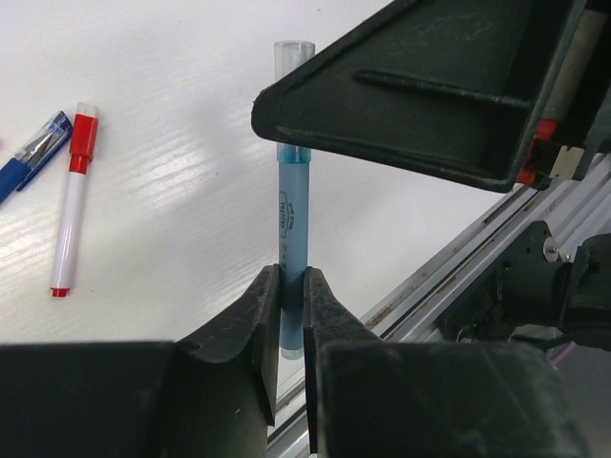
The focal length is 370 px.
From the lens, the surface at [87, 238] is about two hundred twenty millimetres away.
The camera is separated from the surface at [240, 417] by sixty-one millimetres.
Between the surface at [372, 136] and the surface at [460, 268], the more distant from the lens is the surface at [460, 268].
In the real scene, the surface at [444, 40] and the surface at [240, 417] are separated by one hundred seven millimetres, point to point.
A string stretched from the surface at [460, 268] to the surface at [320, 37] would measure two hundred fifty-four millimetres.
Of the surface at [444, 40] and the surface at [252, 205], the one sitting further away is the surface at [252, 205].
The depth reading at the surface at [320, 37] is three hundred seven millimetres.
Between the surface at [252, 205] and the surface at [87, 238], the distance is one hundred six millimetres.
